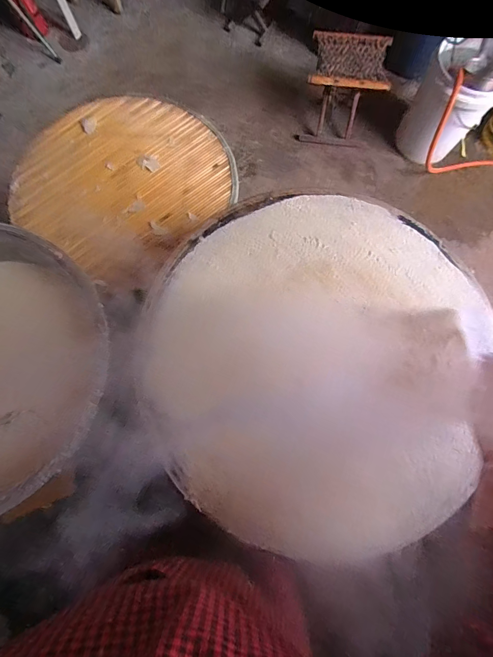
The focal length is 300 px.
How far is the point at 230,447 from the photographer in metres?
0.487

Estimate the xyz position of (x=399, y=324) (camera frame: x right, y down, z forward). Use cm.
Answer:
(26.2, -0.7, 50.8)

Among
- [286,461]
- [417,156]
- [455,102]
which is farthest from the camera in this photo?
[417,156]

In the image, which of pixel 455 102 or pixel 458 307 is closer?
pixel 458 307

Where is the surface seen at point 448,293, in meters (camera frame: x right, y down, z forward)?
(0.362, -0.063, 0.532)

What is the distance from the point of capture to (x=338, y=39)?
1205mm

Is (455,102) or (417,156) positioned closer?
(455,102)

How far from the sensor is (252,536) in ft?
1.477

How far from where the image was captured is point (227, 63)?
168.8 cm

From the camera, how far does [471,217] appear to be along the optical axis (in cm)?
134.9

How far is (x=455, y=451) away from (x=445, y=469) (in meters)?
0.032

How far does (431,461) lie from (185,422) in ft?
1.301

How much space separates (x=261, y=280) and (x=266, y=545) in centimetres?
41.9

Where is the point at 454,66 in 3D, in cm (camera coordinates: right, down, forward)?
(82.6, -104.0, 118.3)

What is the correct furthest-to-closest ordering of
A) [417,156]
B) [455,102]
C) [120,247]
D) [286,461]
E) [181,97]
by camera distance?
[181,97]
[417,156]
[455,102]
[120,247]
[286,461]

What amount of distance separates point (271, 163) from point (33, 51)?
126.2cm

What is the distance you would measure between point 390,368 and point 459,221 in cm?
126.7

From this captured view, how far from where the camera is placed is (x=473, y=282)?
541 millimetres

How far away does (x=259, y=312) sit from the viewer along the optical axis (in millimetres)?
525

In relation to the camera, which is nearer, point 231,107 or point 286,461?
point 286,461

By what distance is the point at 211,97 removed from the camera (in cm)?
169.5

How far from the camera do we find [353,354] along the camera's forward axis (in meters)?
0.499

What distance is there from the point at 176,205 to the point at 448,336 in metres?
0.685
